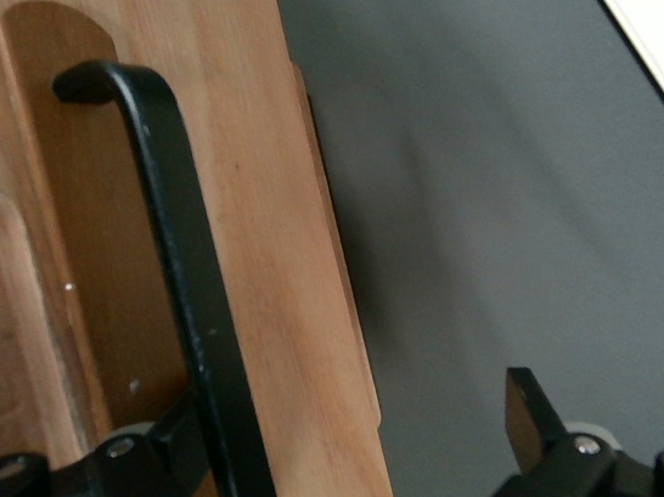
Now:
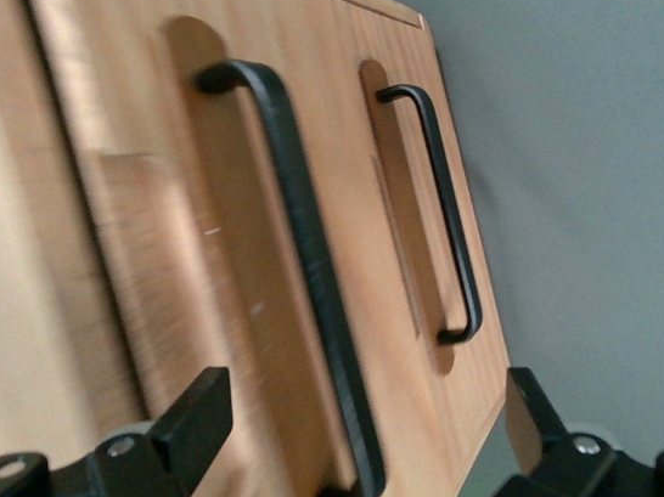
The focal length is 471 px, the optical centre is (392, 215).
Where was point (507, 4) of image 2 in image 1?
[370, 57]
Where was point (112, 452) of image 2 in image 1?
on the gripper
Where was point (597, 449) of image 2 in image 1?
on the gripper
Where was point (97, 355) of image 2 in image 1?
out of view
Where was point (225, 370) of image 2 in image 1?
on the gripper
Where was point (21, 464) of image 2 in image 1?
on the gripper
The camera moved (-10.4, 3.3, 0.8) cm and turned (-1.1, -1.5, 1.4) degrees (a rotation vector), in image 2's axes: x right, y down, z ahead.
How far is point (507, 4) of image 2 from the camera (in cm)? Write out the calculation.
Match in image 1: (370, 57)
Lens distortion: small
Corrected for the turn = (370, 57) rotated by (1.1, 1.5, -1.4) degrees = (378, 47)
Shift in x = 378 - 507 = -129 px
Pixels from centre = 378 - 392 = -14 px
Depth = (focal length × move right - pixels from centre × move ahead) / shift = (471 × (-10.4) - (-14) × 0.8) / (-129) = (-4898.4 - (-11.2)) / (-129) = -4887.2 / (-129) = 37.9 cm
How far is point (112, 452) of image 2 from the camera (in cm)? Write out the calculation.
Match in image 1: it moves with the camera, so can't triangulate
Depth ≈ 9.4 cm
